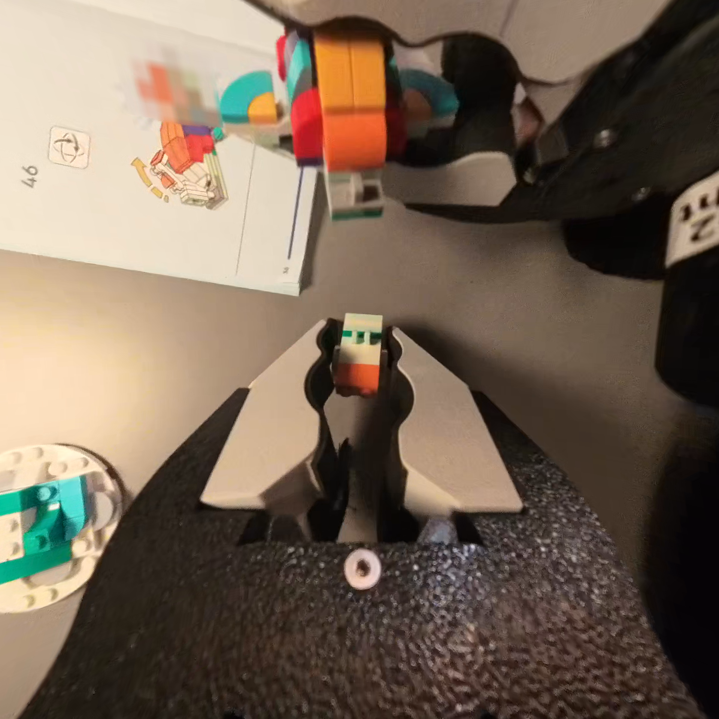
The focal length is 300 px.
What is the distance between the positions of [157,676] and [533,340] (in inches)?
7.32

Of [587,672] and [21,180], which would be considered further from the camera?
[21,180]

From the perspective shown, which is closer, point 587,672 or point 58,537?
point 587,672

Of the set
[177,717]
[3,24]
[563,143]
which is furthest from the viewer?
[3,24]

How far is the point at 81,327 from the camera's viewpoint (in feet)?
0.449

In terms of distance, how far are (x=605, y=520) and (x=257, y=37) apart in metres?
0.314

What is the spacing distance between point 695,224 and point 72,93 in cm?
25.9

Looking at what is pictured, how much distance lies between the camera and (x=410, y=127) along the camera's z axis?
97 mm

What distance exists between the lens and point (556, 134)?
0.334 ft

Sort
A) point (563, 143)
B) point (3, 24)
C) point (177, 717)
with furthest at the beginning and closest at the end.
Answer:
point (3, 24) > point (563, 143) > point (177, 717)

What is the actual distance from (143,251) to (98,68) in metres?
0.086

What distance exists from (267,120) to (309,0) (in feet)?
0.103

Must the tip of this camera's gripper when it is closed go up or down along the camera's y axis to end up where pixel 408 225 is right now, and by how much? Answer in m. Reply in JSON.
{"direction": "up", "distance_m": 0.058}

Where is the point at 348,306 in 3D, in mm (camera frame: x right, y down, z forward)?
(-6, -28, 156)

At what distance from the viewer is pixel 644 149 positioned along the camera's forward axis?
97 mm

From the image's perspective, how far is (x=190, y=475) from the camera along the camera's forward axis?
0.225 ft

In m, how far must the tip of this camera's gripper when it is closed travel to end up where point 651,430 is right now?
0.176

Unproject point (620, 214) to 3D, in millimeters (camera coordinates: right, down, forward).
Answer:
(116, -65, 134)

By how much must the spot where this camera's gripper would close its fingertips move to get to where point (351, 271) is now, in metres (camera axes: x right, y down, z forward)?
(-0.004, -0.031, 0.006)

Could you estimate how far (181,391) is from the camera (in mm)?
140

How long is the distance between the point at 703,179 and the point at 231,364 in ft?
0.650

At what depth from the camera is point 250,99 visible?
86mm

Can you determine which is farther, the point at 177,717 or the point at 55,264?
the point at 55,264

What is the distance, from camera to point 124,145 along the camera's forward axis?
140 mm

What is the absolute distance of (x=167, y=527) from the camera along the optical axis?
5.9 cm

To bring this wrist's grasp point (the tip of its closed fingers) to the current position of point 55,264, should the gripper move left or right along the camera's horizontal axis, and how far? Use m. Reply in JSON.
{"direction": "left", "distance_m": 0.139}

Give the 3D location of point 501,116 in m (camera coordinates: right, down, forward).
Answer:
(0.047, -0.081, 0.101)
